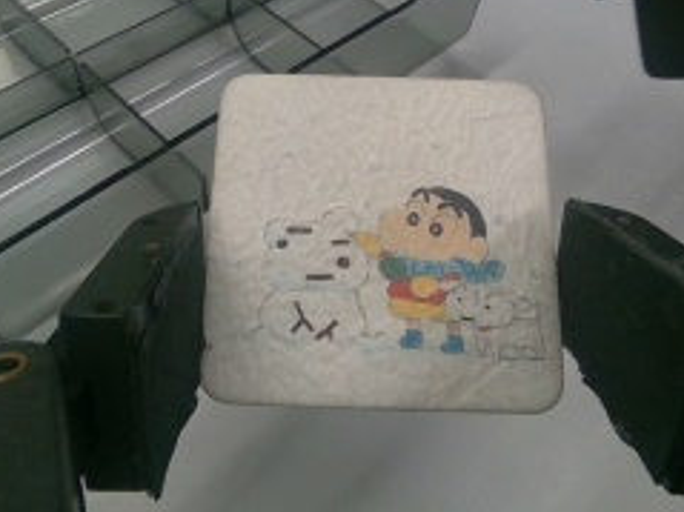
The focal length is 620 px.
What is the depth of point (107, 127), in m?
0.192
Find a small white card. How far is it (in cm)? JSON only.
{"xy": [382, 296], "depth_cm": 9.0}
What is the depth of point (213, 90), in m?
0.211
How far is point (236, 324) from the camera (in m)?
0.089
